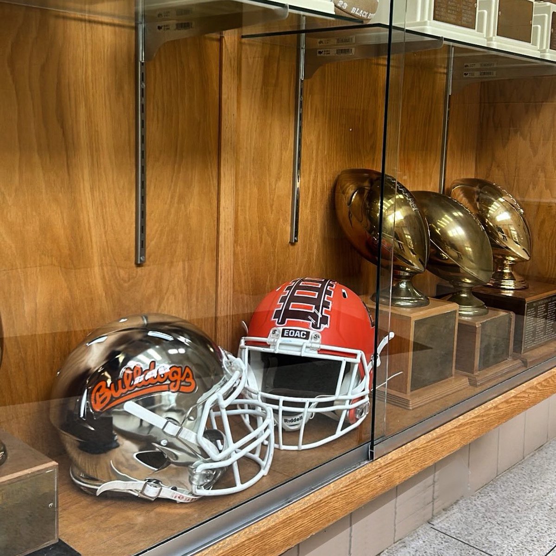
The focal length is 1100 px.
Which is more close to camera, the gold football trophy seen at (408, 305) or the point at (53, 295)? The point at (53, 295)
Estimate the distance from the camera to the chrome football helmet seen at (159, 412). 5.0 feet
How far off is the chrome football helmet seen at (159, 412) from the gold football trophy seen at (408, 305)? 1.9 feet
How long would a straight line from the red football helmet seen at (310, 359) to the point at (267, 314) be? 0.3 feet
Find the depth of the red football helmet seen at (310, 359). 5.8 feet
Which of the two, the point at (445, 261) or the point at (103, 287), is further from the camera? The point at (445, 261)
